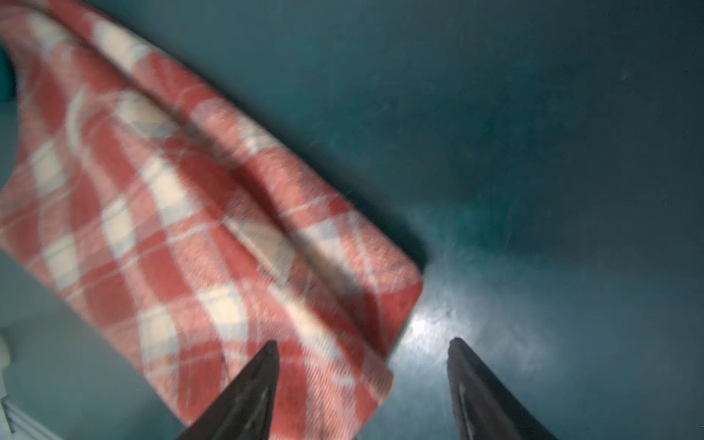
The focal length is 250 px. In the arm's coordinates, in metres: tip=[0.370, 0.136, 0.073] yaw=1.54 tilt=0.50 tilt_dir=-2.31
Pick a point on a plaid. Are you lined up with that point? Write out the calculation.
Plaid: pixel (167, 217)
Where the gripper would land: (388, 297)
Gap right in the image ≈ -0.168 m
Gap up in the image ≈ 0.034 m
Image right, in the arm's axes = (cos(yaw), sin(yaw)) = (cos(1.54), sin(1.54)) = (0.031, 1.000)
Image up, in the arm's axes = (-sin(yaw), cos(yaw)) = (-1.000, 0.031)
Move = gap right × image right + gap up × image up = -0.168 × (0.031, 1.000) + 0.034 × (-1.000, 0.031) = (-0.039, -0.167) m
New position = tip + move = (0.370, 0.136) + (-0.039, -0.167) = (0.331, -0.031) m
Length of the move = √((-0.039)² + (-0.167)²) = 0.171 m
Lined up (within 0.02 m)? 0.171 ≥ 0.02, so no
